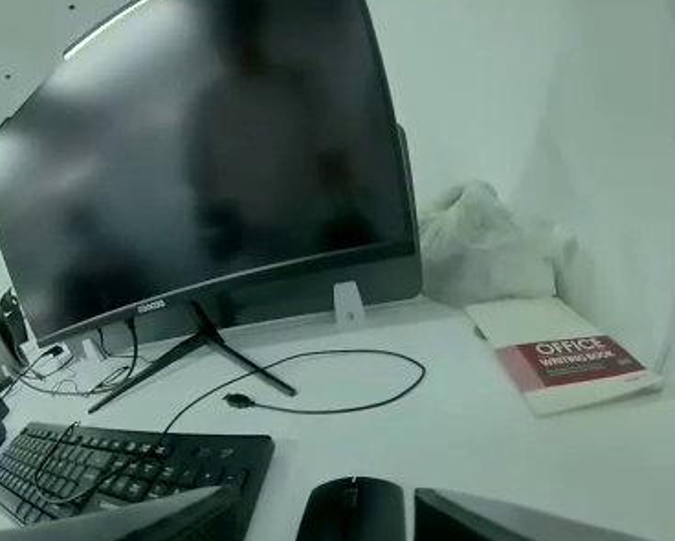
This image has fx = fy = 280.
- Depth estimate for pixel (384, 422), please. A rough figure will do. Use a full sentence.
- Measured from the camera, pixel (384, 422) is 20 cm away.
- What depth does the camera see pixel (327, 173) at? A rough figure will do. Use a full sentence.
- The image puts pixel (327, 173) at a depth of 26 cm.
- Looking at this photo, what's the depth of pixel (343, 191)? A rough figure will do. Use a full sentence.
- In camera coordinates, pixel (343, 191) has a depth of 27 cm.
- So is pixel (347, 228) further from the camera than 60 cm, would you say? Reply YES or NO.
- NO
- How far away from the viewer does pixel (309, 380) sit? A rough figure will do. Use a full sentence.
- The distance from the camera to pixel (309, 380) comes out to 27 cm.
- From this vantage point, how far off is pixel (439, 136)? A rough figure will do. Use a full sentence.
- The image puts pixel (439, 136) at a depth of 60 cm.
